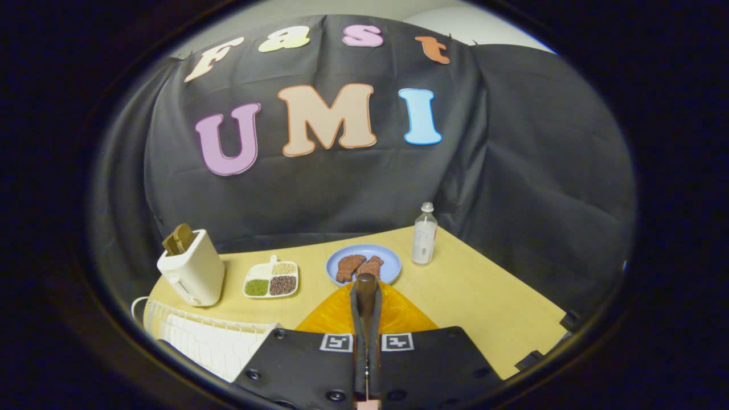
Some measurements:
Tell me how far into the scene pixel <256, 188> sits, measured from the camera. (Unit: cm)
67.1 centimetres
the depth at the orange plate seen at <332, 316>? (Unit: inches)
3.5 inches
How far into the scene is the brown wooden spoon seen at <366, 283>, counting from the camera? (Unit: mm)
114 millimetres
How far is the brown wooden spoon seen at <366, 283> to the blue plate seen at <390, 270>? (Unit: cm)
40.7 centimetres
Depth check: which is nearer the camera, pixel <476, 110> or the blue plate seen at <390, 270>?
the blue plate seen at <390, 270>
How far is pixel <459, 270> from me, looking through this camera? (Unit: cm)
47.2 centimetres
